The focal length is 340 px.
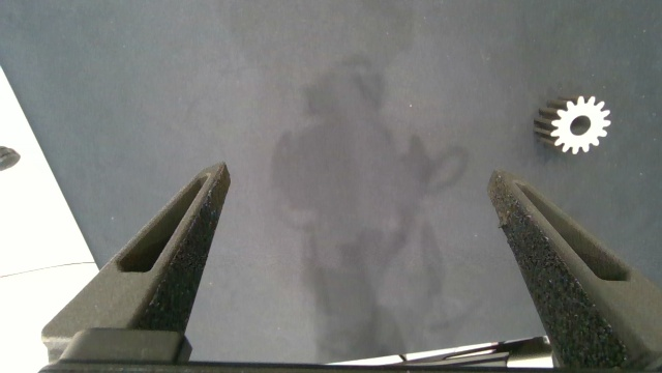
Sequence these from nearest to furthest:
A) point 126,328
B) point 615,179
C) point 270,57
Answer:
point 126,328, point 270,57, point 615,179

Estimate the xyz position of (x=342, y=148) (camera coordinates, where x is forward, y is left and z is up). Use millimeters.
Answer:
(286, -10, 32)

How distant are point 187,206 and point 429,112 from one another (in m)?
0.223

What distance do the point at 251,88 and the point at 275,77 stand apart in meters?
0.022

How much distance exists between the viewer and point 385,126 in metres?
0.279

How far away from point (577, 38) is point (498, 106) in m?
0.073

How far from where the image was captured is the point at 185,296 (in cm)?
8.8

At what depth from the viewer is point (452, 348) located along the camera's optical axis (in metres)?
0.346

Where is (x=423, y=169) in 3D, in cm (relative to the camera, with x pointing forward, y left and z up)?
(28.9, -8.0, 1.4)

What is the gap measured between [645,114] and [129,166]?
43.4 centimetres

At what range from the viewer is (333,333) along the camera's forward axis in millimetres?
344

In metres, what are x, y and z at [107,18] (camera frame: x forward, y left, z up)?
(0.258, 0.174, 0.130)

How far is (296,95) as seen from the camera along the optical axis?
0.896 ft

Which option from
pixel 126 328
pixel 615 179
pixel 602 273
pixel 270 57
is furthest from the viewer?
pixel 615 179

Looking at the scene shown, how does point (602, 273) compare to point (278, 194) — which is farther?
point (278, 194)

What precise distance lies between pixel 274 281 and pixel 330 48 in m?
0.218

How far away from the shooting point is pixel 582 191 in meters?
0.290

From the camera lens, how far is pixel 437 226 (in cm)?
30.5

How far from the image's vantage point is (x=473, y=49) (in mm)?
258

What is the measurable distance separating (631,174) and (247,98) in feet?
1.086

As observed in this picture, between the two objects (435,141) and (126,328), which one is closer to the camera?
(126,328)

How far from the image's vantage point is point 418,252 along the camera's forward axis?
12.36 inches

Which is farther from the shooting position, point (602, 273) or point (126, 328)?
point (602, 273)
